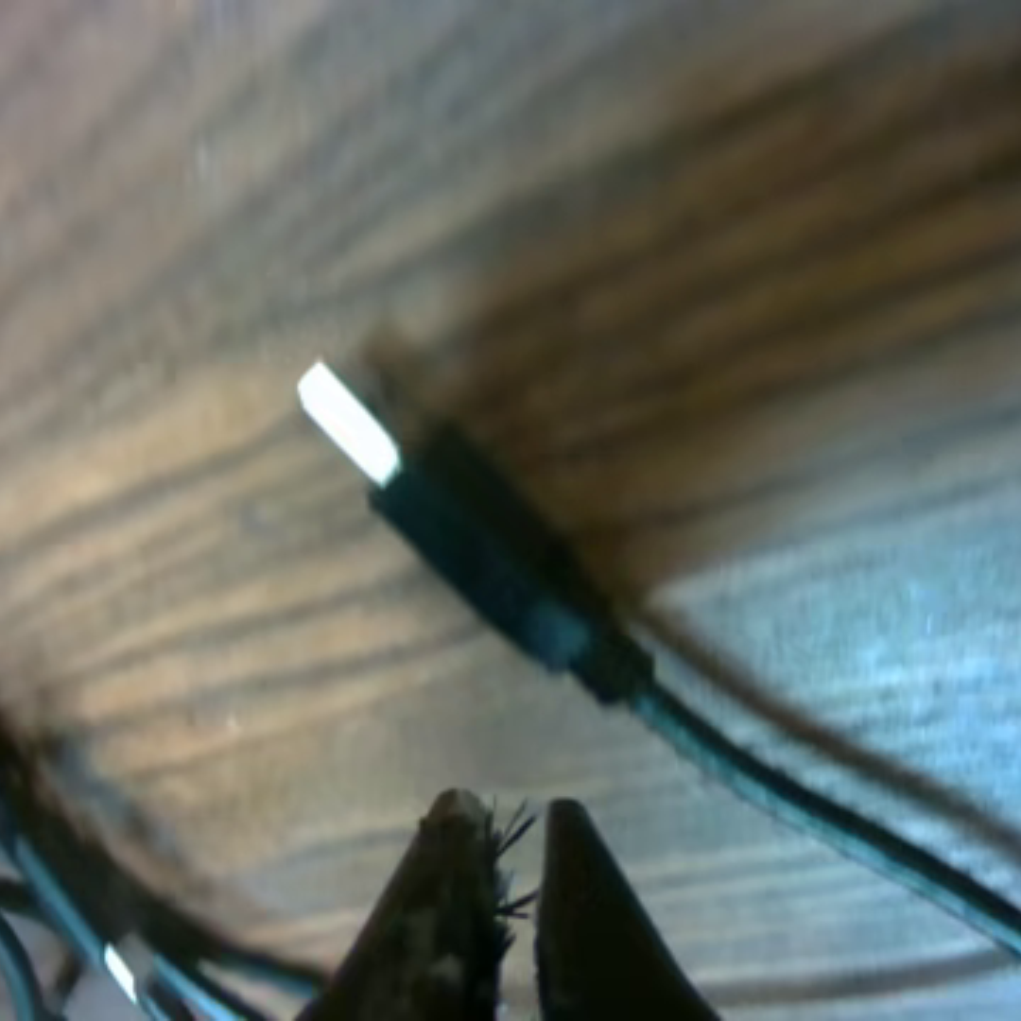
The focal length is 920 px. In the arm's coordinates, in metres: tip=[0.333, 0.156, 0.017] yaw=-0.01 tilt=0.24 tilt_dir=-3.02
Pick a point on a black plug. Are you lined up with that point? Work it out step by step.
Black plug: at (480, 554)
Where the gripper would land: (577, 696)
Error right in the picture ≈ -0.011 m
Error up in the picture ≈ 0.022 m
Picture right, in the arm's axes = (cos(yaw), sin(yaw)) = (cos(-0.01), sin(-0.01)) = (1.000, -0.010)
Picture up, in the arm's axes = (-sin(yaw), cos(yaw)) = (0.010, 1.000)
Move = error right × picture right + error up × picture up = -0.011 × (1.000, -0.010) + 0.022 × (0.010, 1.000) = (-0.011, 0.022) m
Target = tip + move = (0.333, 0.156) + (-0.011, 0.022) = (0.322, 0.178) m
Length of the move = √((-0.011)² + 0.022²) = 0.025 m
Lined up (within 0.02 m)? 0.025 ≥ 0.02, so no
